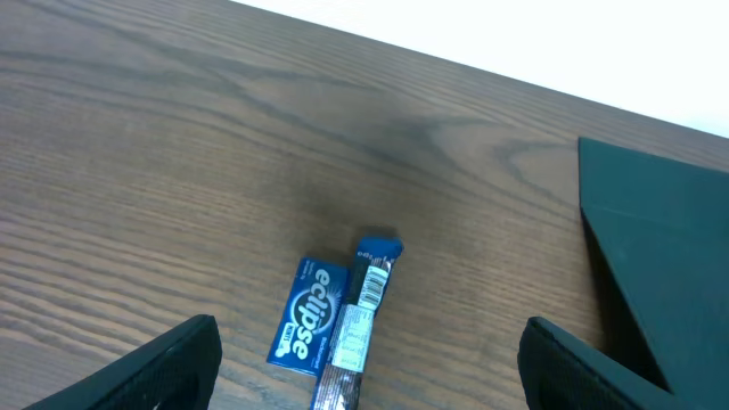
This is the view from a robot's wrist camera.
- Should the gripper go up or down in the onboard camera view so it's aimed squarely at the blue Eclipse gum pack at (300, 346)?
A: up B: down
- B
- Is the blue Eclipse gum pack to the gripper's left or to its right?
A: right B: left
- B
- 30cm forward along the gripper axis — would that still leave it short of the blue Eclipse gum pack?
A: No B: Yes
- A
